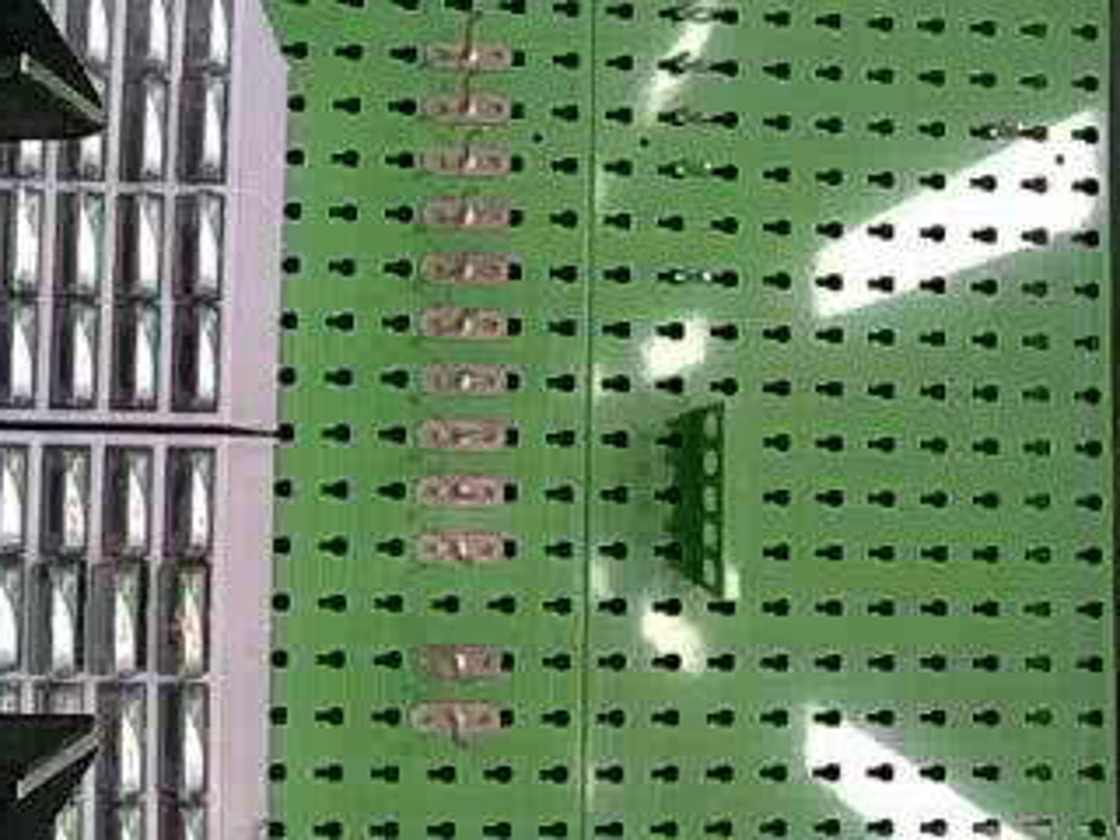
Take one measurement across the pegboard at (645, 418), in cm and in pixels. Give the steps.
Real size ≈ 75.2 cm
Edges: (287, 420), (1106, 416)
Size in pixels = √((1106 − 287)² + (420 − 416)²) = 819 px
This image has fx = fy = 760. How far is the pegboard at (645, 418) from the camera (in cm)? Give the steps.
Depth = focal length × real size ÷ size in pixels = 760 × 75.2 ÷ 819 = 69.8 cm
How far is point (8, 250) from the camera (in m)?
0.517
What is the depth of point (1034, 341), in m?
0.703
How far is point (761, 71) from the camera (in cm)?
69.6
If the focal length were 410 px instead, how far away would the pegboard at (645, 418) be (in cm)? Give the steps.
Depth = focal length × real size ÷ size in pixels = 410 × 75.2 ÷ 819 = 37.6 cm
